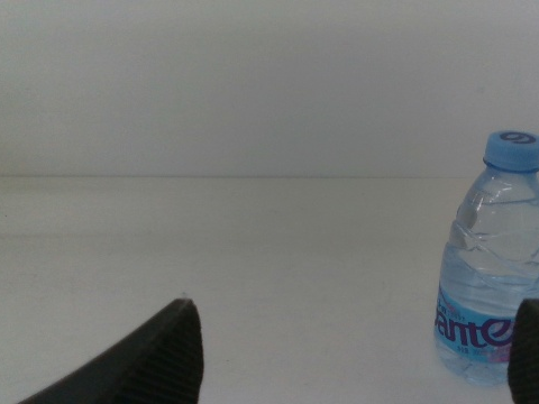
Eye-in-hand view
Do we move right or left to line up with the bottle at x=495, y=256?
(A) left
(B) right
B
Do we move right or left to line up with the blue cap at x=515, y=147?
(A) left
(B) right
B
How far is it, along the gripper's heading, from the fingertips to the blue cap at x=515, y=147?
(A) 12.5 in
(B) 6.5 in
B
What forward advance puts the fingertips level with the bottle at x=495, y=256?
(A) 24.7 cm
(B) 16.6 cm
B
